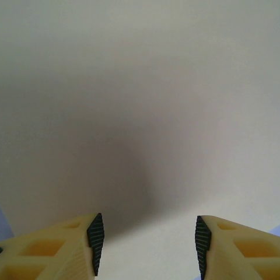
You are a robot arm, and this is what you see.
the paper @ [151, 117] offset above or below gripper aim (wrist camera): Up 37mm.
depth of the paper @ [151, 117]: 103mm.
